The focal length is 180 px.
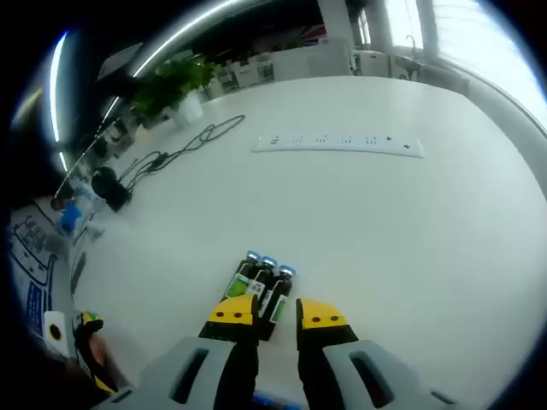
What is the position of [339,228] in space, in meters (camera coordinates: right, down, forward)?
(0.058, 0.018, 0.178)

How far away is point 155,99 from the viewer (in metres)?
0.46

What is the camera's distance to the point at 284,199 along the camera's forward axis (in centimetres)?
22.3

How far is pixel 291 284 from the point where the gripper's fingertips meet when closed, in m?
0.02

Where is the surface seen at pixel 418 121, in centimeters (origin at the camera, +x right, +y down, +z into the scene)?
(28.4, -18.7, 26.7)

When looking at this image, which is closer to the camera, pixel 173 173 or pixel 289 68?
pixel 173 173

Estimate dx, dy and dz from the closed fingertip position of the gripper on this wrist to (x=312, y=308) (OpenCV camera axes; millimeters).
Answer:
(5, -2, -40)

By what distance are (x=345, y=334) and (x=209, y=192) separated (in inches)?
10.58

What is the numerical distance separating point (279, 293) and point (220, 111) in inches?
26.83

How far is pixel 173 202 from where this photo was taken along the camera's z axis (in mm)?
292

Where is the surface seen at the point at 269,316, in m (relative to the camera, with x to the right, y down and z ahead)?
(-0.011, 0.085, 0.128)

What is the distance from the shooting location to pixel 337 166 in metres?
0.24

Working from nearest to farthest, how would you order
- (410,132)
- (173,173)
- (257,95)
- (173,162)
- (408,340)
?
(408,340)
(410,132)
(173,173)
(173,162)
(257,95)

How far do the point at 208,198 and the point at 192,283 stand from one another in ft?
0.44

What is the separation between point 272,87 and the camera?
64.2 centimetres

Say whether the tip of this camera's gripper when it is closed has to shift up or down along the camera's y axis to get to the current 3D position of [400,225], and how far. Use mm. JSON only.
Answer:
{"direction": "up", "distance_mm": 40}

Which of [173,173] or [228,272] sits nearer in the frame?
[228,272]

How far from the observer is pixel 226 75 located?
319.3 cm

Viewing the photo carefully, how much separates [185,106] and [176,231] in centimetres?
59.9

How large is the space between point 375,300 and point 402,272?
0.04 m

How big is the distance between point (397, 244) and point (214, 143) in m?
0.42

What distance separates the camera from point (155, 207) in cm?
30.4

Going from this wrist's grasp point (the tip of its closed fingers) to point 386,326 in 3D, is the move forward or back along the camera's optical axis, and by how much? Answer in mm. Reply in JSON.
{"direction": "back", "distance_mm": 20}

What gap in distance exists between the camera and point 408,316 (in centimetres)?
10.5

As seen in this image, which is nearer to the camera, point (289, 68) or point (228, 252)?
point (228, 252)

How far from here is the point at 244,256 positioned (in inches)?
7.33

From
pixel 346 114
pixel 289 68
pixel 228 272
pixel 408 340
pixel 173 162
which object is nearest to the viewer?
pixel 408 340
